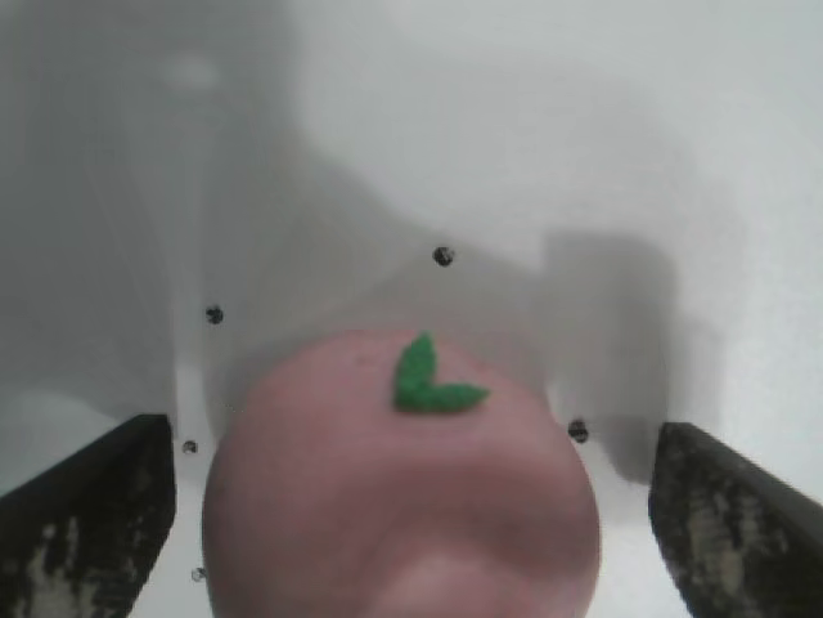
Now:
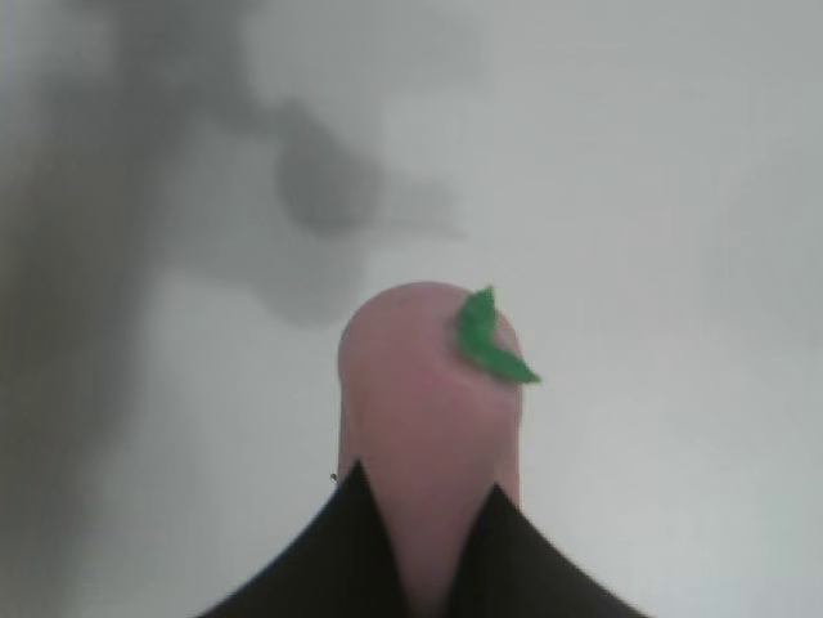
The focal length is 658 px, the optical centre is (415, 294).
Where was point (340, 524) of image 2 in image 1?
on the gripper
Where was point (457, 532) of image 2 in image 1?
on the gripper
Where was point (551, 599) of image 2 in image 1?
on the gripper
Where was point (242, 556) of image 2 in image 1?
out of view
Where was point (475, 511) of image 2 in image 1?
on the gripper
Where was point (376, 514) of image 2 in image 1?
on the gripper
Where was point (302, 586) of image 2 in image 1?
on the gripper
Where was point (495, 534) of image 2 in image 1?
on the gripper
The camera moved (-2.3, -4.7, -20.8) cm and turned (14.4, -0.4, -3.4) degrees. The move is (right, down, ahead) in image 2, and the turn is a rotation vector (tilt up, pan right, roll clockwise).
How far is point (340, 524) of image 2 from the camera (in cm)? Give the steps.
Match in image 1: it moves with the camera, so can't triangulate
Depth ~ 8.2 cm
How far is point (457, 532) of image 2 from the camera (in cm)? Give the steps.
Match in image 1: it moves with the camera, so can't triangulate
Depth ~ 8.2 cm
